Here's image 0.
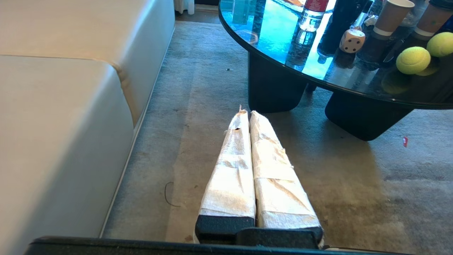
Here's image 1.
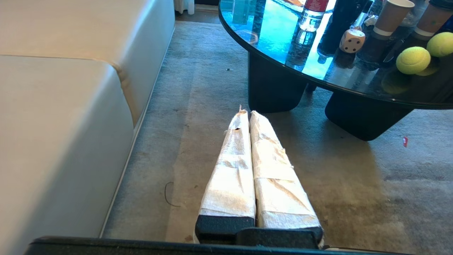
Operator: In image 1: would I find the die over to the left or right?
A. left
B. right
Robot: B
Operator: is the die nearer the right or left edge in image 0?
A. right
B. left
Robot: A
